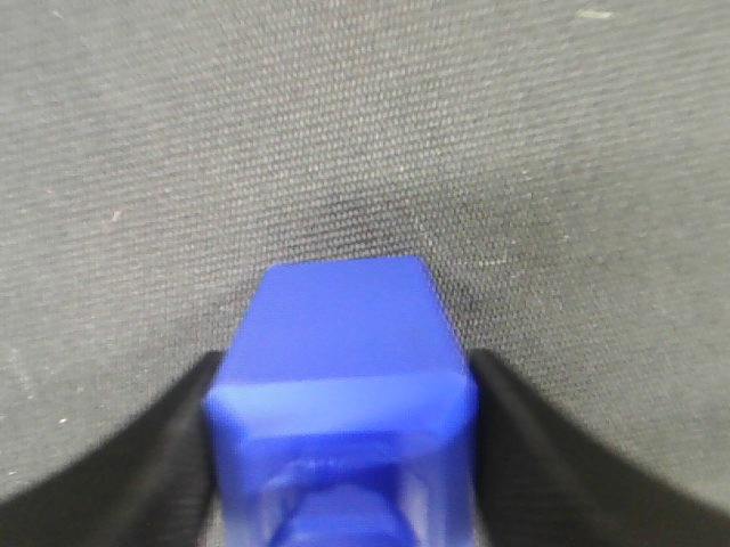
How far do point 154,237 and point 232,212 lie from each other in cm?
2.5

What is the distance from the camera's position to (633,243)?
16.2 centimetres

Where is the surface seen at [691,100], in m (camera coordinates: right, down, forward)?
(0.090, -0.040, 0.153)

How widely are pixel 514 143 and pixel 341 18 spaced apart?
5.7cm

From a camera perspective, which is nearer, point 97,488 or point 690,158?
point 97,488

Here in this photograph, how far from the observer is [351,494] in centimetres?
8.1

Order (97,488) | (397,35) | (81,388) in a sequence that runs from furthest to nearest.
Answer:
1. (81,388)
2. (397,35)
3. (97,488)

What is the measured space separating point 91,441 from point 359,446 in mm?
132

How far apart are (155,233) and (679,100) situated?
0.489 ft

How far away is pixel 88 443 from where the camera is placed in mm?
180

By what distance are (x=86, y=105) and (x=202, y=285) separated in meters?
0.06

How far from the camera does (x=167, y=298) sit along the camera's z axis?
0.538 feet

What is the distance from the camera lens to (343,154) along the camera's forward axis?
0.15 m

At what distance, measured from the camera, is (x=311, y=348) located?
95mm

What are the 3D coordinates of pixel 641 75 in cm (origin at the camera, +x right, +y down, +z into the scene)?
(7.6, -4.6, 15.1)

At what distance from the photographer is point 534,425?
8.3cm

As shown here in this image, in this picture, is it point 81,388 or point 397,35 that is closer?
point 397,35

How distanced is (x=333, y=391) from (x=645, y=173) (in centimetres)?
11.9

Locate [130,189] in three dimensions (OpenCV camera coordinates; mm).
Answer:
(-64, -17, 161)

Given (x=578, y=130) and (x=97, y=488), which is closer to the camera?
(x=97, y=488)

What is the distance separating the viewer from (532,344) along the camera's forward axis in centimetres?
17.2

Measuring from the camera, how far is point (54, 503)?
0.07m

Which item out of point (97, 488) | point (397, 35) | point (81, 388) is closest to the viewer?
point (97, 488)
